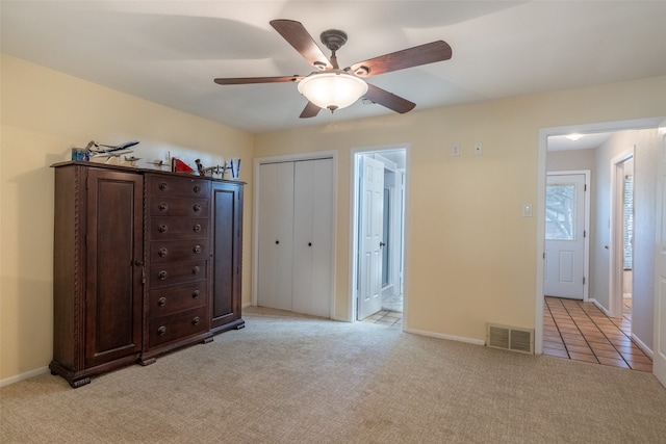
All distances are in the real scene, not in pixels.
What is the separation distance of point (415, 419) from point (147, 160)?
10.6 feet

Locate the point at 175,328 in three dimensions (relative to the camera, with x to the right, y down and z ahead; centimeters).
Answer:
(-141, 95, 310)

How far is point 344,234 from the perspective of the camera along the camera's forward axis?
4078 millimetres

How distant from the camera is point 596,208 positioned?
514 cm

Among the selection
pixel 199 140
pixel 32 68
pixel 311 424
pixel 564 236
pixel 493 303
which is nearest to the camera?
pixel 311 424

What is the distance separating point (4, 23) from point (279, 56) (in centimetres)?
165

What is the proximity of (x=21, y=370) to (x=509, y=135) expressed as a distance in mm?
4458

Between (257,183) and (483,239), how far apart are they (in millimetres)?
2926

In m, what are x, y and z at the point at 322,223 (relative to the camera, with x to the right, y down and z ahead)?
(-0.13, 0.01, 4.26)

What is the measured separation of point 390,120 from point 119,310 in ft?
10.2

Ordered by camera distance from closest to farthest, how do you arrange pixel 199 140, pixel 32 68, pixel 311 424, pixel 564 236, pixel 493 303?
pixel 311 424 < pixel 32 68 < pixel 493 303 < pixel 199 140 < pixel 564 236

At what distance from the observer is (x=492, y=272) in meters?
3.31

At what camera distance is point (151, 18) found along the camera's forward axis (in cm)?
203

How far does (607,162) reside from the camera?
4.72 metres

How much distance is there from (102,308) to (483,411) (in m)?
2.79

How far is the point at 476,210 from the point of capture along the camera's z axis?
3369mm

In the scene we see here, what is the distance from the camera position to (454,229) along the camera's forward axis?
346 cm

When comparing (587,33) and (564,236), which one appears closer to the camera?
(587,33)

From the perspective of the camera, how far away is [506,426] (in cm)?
204

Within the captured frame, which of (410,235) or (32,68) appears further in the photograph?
(410,235)

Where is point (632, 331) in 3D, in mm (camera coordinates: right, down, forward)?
(3147, 1149, 3641)

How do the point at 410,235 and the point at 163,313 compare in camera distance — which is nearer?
the point at 163,313

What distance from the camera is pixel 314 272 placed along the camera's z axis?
14.2 ft
